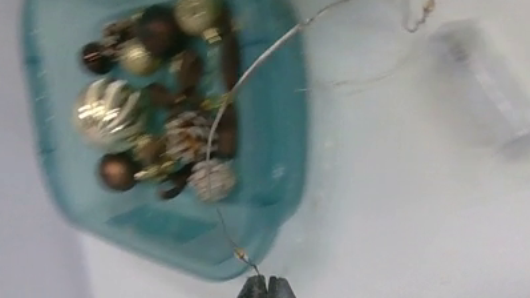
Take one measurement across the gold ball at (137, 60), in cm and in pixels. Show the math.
True size ≈ 3.5 cm
Edges: (123, 47), (150, 72)
Size in pixels = sqrt((150 - 123)^2 + (72 - 47)^2) = 37 px
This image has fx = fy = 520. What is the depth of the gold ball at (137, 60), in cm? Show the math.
Distance = focal length * true size / size in pixels = 520 * 3.5 / 37 = 49.2 cm
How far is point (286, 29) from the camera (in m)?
0.391
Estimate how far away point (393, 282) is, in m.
0.389
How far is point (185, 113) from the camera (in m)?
0.474
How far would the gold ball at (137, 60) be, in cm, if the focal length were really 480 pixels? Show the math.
Distance = focal length * true size / size in pixels = 480 * 3.5 / 37 = 45.4 cm
